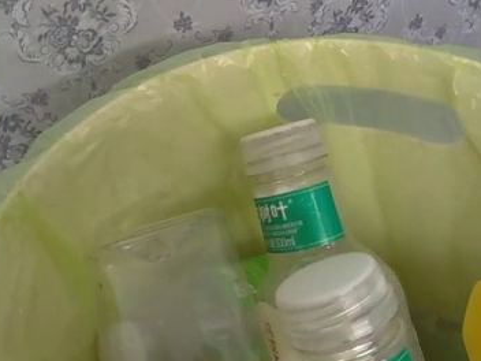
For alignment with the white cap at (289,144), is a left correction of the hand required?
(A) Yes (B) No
B
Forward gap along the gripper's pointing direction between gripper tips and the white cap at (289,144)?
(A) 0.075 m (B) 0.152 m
B
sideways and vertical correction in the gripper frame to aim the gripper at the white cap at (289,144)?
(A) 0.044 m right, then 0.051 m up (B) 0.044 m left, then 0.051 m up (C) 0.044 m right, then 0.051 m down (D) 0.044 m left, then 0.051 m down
C
